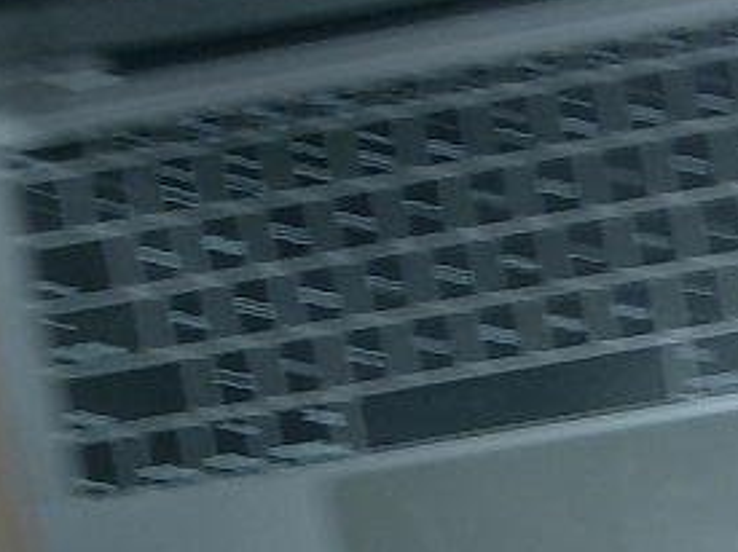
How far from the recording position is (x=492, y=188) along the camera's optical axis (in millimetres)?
357

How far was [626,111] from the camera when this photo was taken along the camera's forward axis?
35.6 centimetres

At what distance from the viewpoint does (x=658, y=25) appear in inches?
14.12

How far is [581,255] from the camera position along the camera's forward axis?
1.168 feet

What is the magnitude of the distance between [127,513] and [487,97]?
15.9 centimetres

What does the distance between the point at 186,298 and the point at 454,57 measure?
0.104 meters

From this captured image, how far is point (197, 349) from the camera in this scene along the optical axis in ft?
1.180

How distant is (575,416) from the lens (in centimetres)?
35.6

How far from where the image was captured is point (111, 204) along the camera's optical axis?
0.362 m

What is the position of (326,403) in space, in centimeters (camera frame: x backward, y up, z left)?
(-35.8, -3.7, 1.2)

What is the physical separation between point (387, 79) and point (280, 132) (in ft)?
0.113

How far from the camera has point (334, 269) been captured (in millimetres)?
359

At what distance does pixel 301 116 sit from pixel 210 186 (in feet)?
0.108

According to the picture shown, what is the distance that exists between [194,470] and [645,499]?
0.428 feet

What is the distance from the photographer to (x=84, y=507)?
0.360 metres

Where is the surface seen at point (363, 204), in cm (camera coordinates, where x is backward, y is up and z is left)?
(-35.9, 2.0, 0.2)

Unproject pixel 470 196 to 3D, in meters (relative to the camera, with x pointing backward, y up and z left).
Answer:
(-0.358, 0.022, -0.029)

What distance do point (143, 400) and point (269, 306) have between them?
0.150ft
